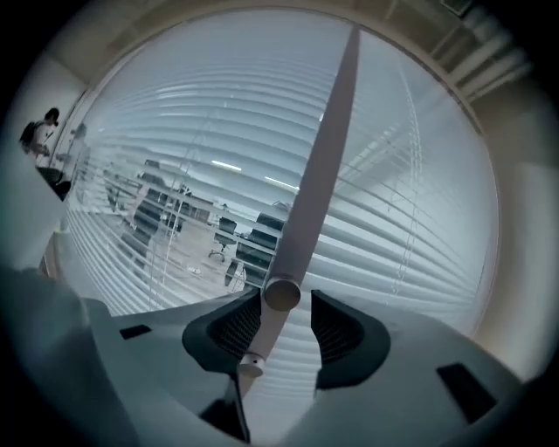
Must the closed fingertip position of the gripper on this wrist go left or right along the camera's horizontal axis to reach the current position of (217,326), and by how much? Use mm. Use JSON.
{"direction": "left", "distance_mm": 24}

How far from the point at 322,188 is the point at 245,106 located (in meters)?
0.151

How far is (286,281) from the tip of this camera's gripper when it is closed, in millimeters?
12

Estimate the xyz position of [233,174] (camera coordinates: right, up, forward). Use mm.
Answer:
(-53, 54, 138)

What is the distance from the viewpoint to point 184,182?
140 millimetres

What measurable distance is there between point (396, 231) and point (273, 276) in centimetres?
16.5

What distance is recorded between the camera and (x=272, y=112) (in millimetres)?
139

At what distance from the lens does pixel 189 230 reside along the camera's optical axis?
0.452 ft

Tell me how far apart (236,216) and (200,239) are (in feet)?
0.169

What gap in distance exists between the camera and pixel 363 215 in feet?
0.462

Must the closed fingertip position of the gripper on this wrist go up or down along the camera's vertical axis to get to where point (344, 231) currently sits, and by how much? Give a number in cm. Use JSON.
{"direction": "up", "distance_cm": 4.2}

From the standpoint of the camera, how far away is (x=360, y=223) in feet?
0.461

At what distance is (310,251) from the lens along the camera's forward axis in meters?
0.110

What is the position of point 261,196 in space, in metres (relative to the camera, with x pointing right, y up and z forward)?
(-0.020, 0.027, 0.137)

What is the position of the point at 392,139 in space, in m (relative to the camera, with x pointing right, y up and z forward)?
(0.165, 0.122, 0.140)

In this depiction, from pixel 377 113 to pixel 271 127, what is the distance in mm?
163

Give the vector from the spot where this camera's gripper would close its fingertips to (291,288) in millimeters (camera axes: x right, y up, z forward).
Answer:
(16, -6, 2)

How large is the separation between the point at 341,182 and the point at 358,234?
64 mm

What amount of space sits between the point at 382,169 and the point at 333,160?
8.3cm

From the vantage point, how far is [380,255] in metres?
0.139

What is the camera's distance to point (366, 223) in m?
0.141

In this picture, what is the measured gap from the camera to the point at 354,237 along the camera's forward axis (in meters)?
0.139
